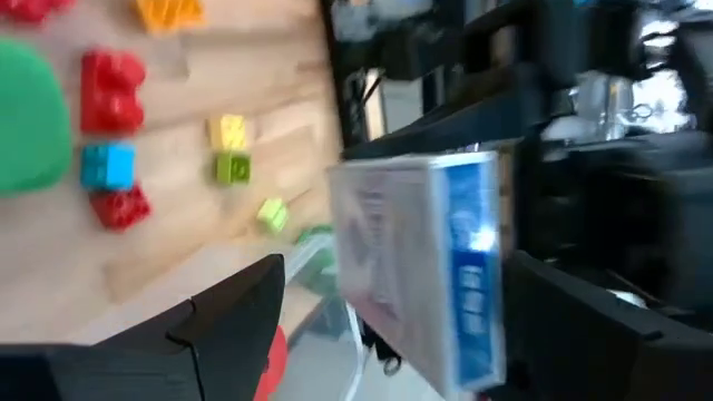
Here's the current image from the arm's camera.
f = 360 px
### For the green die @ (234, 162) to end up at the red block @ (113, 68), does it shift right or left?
left

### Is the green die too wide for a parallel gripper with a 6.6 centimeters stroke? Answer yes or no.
no

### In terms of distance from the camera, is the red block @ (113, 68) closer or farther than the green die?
closer

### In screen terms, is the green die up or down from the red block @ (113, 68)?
down

